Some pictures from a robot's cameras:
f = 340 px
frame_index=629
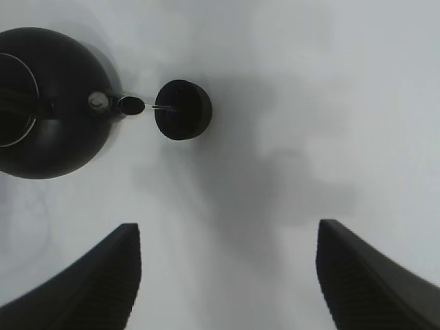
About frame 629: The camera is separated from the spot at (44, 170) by 11.4 inches.
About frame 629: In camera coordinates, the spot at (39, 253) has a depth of 16.7 inches.
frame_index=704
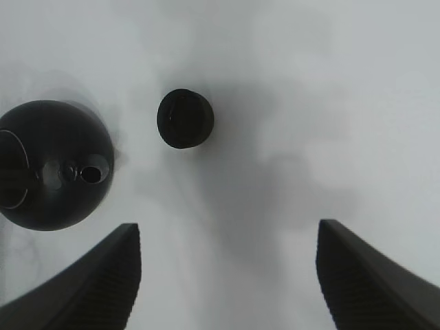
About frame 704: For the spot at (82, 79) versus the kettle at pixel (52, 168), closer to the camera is the kettle at pixel (52, 168).
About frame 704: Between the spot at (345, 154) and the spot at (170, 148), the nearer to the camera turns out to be the spot at (345, 154).
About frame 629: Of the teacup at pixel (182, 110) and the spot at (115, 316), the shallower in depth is the spot at (115, 316).
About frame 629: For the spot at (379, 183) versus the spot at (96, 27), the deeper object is the spot at (96, 27).
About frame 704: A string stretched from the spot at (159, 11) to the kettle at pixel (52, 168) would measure 6.9 inches.
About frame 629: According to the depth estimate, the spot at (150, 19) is 13.0 inches from the camera.
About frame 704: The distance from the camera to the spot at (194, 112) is 11.7 inches.
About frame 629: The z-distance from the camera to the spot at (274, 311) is 11.3 inches.
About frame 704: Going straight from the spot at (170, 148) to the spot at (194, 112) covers 2.1 inches.
